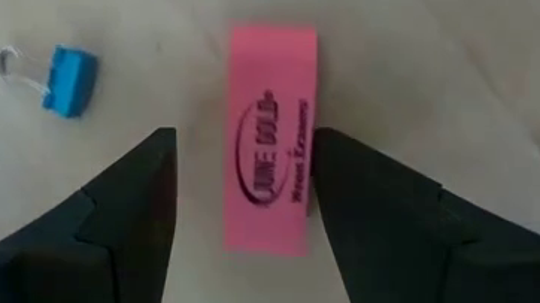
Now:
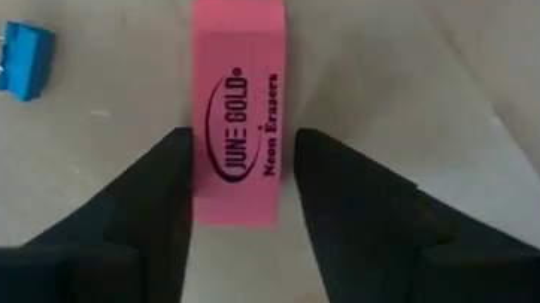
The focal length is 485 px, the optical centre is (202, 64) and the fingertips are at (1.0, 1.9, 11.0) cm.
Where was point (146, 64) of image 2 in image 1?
[178, 87]
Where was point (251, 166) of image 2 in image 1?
[279, 191]
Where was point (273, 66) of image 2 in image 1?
[304, 91]
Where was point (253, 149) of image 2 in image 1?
[281, 173]
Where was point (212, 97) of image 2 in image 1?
[243, 119]
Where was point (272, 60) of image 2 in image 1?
[302, 85]
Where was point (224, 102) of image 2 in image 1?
[255, 124]
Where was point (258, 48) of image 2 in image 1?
[290, 73]
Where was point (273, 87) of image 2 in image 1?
[303, 113]
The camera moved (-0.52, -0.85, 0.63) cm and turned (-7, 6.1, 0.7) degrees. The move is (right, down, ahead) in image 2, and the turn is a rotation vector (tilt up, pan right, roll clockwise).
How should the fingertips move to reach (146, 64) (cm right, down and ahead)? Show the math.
In image 1: (178, 87)
Lens distortion: small
With the camera's turn undone = (178, 87) rotated by (7, -6.1, -0.7) degrees = (126, 28)
Shift in y = 28 - 64 = -36 px
Pixels from centre = 28 - 64 = -36 px
Depth = (focal length · move down - pixels from centre · move ahead) / shift = (485 · (-0.85) - (-36) · 0.63) / (-36) = (-412.25 - (-22.68)) / (-36) = -389.57 / (-36) = 10.8 cm
Right of the camera = (x - centre x) · depth / focal length = (146 - 202) · 10.8 / 485 = -1.2 cm
Down from the camera = (y - centre y) · depth / focal length = (64 - 64) · 10.8 / 485 = 0.0 cm
Offset = (right, down, depth) - fingertips = (-1.2, 0.0, 10.8) - (1.0, 1.9, 11.0) = (-2.2, -1.9, -0.2) cm
If I closed now, would that point be between the fingertips? no
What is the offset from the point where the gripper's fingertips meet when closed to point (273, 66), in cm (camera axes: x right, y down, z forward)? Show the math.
In image 1: (304, 91)
Lens distortion: small
With the camera's turn undone = (304, 91) rotated by (7, -6.1, -0.7) degrees = (251, 31)
Shift in y = 31 - 66 = -35 px
Pixels from centre = 31 - 64 = -33 px
Depth = (focal length · move down - pixels from centre · move ahead) / shift = (485 · (-0.85) - (-33) · 0.63) / (-35) = (-412.25 - (-20.79)) / (-35) = -391.46 / (-35) = 11.2 cm
Right of the camera = (x - centre x) · depth / focal length = (273 - 202) · 11.2 / 485 = 1.6 cm
Down from the camera = (y - centre y) · depth / focal length = (66 - 64) · 11.2 / 485 = 0.0 cm
Offset = (right, down, depth) - fingertips = (1.6, 0.0, 11.2) - (1.0, 1.9, 11.0) = (0.6, -1.9, 0.2) cm
If I closed now, would that point be between the fingertips? maybe
